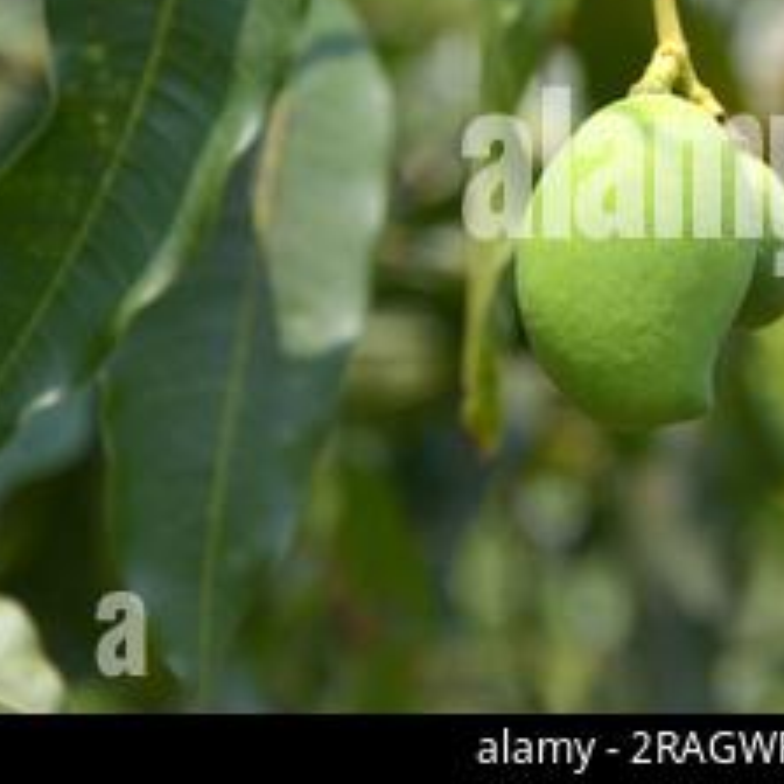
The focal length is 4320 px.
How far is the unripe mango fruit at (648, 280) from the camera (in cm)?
97.1
